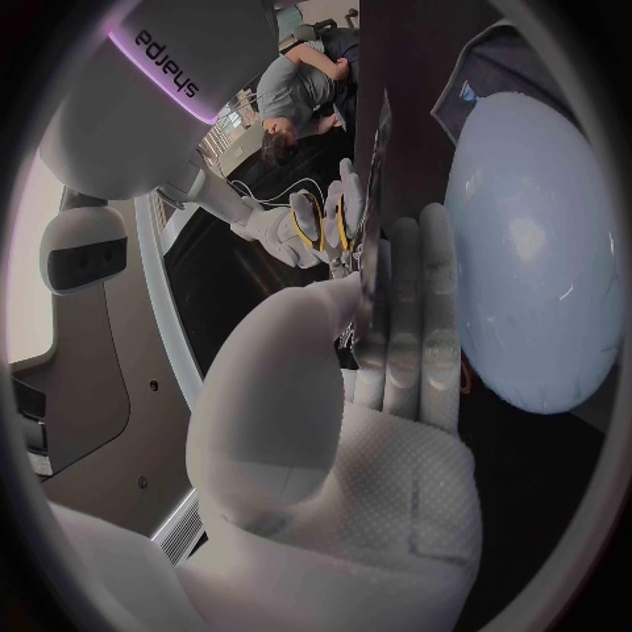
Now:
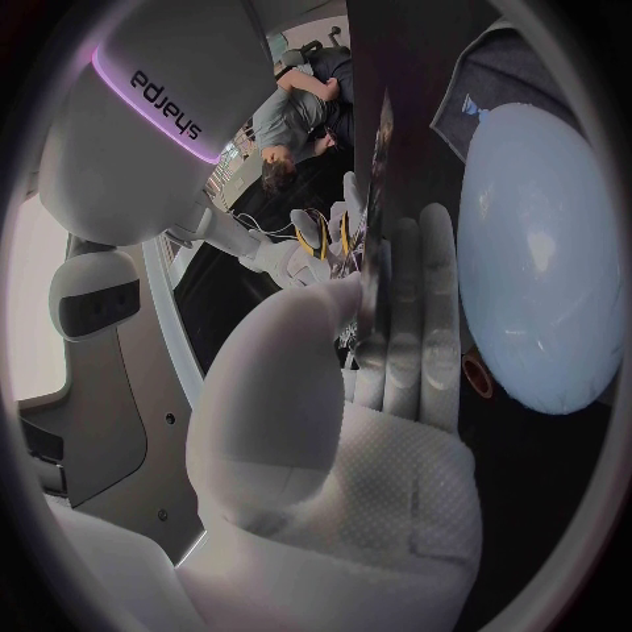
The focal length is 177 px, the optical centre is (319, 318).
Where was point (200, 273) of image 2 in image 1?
[192, 239]
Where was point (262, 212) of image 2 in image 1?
[260, 184]
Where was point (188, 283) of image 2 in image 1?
[179, 249]
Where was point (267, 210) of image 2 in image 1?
[265, 182]
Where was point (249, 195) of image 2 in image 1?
[248, 166]
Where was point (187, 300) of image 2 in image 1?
[177, 266]
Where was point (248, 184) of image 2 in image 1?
[247, 155]
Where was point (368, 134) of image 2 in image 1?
[370, 116]
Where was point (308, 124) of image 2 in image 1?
[314, 101]
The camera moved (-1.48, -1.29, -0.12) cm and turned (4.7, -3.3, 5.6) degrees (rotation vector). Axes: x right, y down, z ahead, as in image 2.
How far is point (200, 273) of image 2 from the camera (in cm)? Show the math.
Same point in image 1: (192, 239)
Lens distortion: too large to triangulate
Estimated depth ≈ 157.3 cm
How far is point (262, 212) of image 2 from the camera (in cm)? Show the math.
Same point in image 1: (260, 184)
Lens distortion: too large to triangulate
Estimated depth ≈ 142.5 cm
